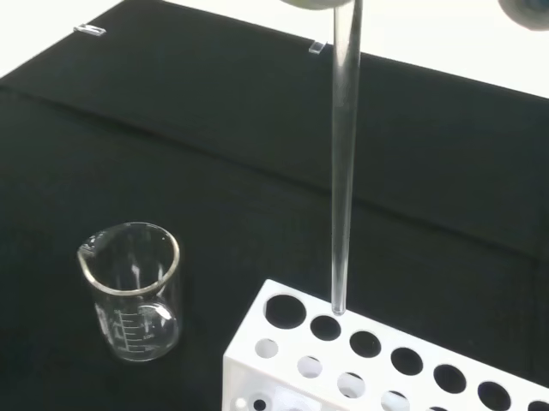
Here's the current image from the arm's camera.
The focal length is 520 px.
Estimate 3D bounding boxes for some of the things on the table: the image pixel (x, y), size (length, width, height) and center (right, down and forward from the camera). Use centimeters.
1. clear glass beaker: [131, 270]; [6.8, 6.6, 9.7]; [-10.7, 7.1, 41.4] cm

